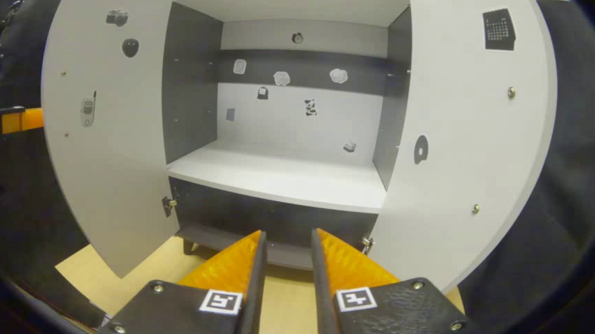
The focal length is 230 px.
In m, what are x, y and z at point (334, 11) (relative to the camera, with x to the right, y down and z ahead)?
(0.090, -0.393, 0.382)

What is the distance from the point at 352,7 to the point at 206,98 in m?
0.44

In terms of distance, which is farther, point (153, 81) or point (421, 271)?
point (153, 81)

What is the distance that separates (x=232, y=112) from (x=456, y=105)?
55.7 centimetres

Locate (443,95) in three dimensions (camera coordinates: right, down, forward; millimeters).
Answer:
(160, -81, 191)

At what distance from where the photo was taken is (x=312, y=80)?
528mm

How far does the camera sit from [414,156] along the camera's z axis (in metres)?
0.27

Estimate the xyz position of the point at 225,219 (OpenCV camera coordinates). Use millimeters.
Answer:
(-186, 161, 554)

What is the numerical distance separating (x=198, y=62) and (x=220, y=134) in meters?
0.25

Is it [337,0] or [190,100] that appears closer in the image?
[337,0]

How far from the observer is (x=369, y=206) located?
381mm

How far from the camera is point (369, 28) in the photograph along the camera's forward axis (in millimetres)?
446

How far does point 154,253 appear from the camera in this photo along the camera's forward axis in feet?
1.66

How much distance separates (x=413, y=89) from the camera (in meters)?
0.28

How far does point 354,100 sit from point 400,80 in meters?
0.17

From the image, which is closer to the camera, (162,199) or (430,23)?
(430,23)

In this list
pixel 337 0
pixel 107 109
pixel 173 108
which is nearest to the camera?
pixel 107 109

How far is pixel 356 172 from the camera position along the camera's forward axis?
51.7cm

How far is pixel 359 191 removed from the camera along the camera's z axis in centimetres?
43.1

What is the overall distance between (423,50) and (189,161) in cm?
51.5

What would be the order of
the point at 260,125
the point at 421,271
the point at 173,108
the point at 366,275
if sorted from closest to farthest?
the point at 366,275 → the point at 421,271 → the point at 173,108 → the point at 260,125

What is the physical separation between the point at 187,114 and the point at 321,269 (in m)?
0.50
